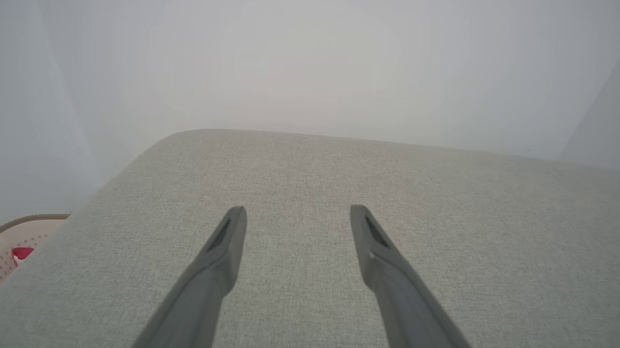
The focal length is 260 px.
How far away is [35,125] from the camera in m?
0.574

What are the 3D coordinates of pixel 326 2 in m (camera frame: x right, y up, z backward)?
(0.034, 0.366, -0.547)

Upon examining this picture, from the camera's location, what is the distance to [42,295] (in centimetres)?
20.2

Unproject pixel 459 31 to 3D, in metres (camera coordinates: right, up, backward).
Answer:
(0.334, 0.319, -0.578)

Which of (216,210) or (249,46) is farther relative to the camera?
(249,46)

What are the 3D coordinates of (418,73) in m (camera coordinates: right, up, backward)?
(0.258, 0.241, -0.627)

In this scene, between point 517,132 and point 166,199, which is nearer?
point 166,199

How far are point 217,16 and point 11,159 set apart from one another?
560 millimetres

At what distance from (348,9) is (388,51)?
0.427 ft

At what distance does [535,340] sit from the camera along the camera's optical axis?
0.689ft

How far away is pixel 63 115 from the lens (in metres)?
0.647

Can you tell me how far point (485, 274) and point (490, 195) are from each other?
0.142m

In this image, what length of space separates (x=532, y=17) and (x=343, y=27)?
0.418m

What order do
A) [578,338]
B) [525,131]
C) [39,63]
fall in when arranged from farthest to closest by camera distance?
1. [525,131]
2. [39,63]
3. [578,338]

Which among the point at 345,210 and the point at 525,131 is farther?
the point at 525,131

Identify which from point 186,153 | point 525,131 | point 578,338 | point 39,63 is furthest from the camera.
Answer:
point 525,131

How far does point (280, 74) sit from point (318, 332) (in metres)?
0.566

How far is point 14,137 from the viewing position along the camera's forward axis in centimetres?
53.0

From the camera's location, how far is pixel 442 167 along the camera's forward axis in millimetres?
406

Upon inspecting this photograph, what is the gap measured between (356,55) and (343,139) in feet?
0.816

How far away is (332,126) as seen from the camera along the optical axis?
69.7 cm

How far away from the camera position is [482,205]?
33.1 centimetres

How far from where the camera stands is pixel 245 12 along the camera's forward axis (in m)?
0.559
